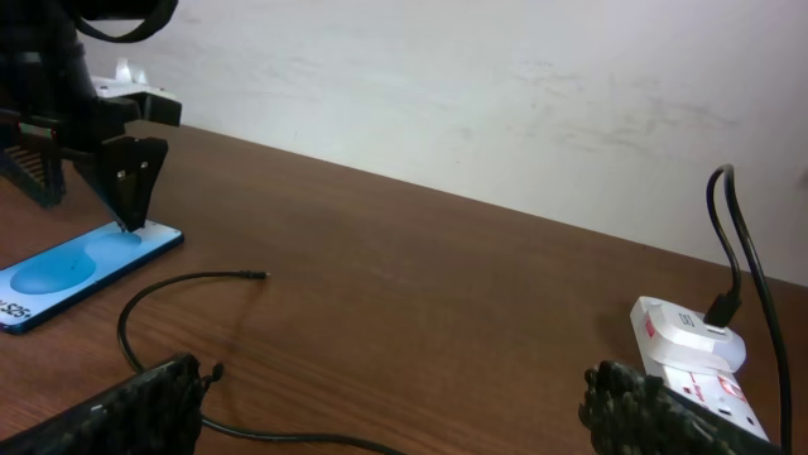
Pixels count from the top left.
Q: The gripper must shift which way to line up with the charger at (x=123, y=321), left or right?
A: Left
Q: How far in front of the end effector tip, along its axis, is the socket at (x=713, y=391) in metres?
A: 0.162 m
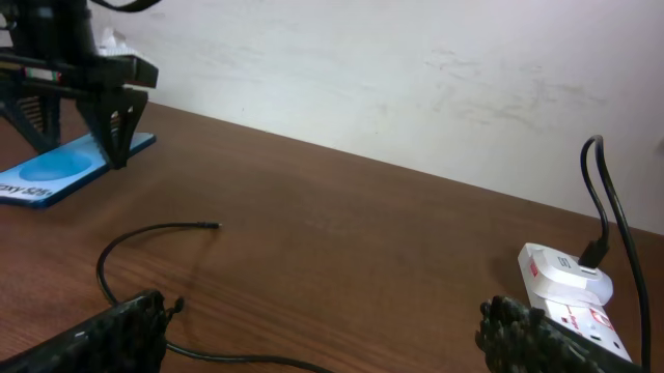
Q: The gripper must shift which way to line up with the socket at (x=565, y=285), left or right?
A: Right
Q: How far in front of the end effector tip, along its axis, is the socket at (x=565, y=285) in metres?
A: 0.182 m
